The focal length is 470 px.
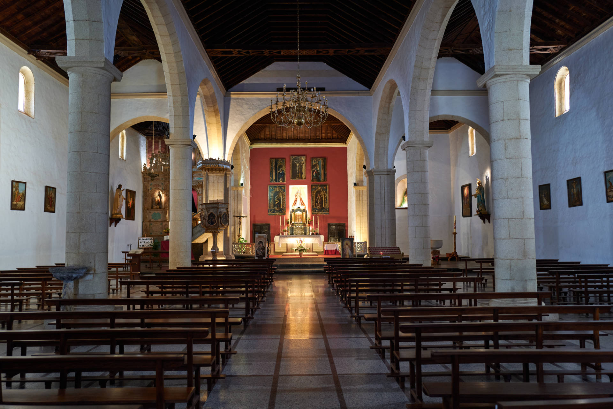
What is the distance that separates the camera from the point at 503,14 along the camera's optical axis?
6500 mm

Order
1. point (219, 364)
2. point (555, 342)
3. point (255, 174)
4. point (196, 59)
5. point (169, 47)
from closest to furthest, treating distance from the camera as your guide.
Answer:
point (219, 364)
point (555, 342)
point (169, 47)
point (196, 59)
point (255, 174)

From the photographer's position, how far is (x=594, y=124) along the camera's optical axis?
1180cm

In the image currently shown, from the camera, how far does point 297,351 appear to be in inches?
204

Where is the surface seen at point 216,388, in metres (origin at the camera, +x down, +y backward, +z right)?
(1.56, -3.95, -0.76)

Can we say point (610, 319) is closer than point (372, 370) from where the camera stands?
No

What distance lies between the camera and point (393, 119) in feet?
59.0

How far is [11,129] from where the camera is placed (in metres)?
12.0

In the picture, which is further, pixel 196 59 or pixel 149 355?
pixel 196 59

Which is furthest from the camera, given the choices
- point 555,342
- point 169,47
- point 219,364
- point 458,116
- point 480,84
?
point 458,116

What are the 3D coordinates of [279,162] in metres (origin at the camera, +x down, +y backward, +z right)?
(-2.46, -27.12, -1.59)

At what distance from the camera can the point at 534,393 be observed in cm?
239

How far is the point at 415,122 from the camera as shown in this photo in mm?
12062

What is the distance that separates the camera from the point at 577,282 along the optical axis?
8.70 metres

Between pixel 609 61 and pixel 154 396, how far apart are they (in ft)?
41.7

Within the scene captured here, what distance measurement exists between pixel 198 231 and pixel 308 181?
8760mm

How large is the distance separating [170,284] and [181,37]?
22.0 ft

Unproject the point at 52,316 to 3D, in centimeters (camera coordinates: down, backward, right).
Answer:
(93, -385, -210)

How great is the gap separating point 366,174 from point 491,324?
15372 mm

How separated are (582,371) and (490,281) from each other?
1021 centimetres

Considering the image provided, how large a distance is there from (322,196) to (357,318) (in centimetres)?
2026

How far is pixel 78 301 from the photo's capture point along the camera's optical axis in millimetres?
4805

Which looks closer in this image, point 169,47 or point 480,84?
point 480,84
